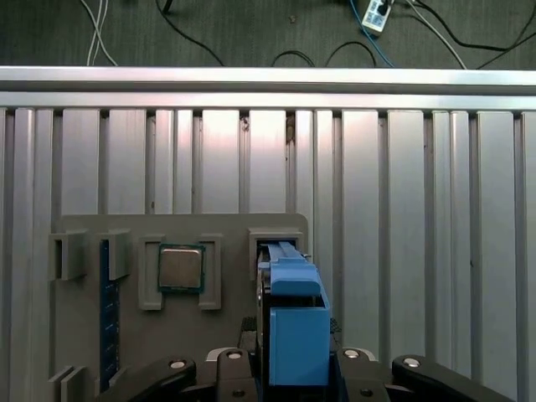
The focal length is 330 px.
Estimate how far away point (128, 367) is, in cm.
27.0
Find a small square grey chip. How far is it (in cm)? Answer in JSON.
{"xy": [181, 271], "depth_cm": 26.0}
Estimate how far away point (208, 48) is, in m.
1.136
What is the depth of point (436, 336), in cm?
28.3
